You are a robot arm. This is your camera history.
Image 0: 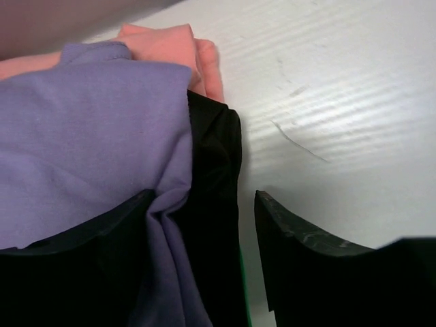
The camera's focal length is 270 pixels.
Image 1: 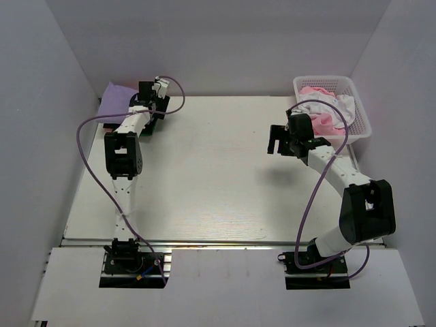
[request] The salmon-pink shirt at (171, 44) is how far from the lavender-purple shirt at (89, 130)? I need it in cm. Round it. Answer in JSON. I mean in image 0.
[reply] {"result_cm": 7}
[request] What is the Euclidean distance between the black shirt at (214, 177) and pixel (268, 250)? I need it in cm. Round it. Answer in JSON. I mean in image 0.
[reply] {"result_cm": 4}
